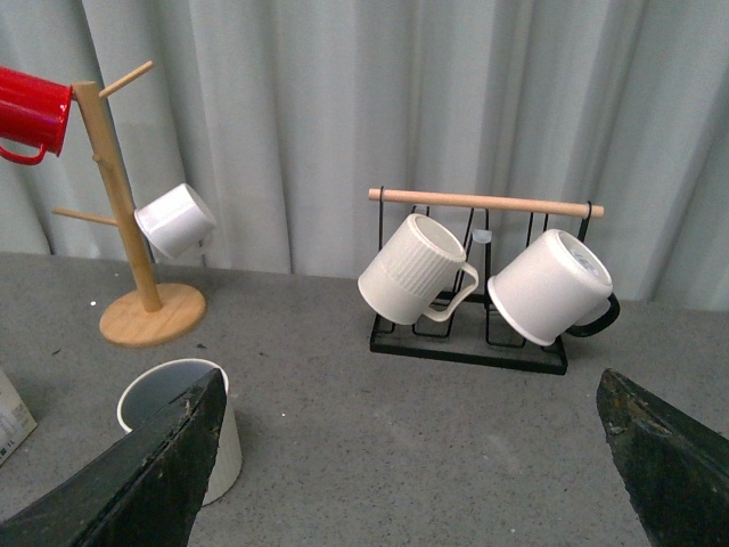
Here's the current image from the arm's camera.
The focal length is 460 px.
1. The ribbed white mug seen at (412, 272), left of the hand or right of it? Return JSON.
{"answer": "right"}
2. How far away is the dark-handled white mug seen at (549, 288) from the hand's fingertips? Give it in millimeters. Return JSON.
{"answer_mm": 371}
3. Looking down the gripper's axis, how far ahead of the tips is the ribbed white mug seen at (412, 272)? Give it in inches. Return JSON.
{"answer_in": 12.8}
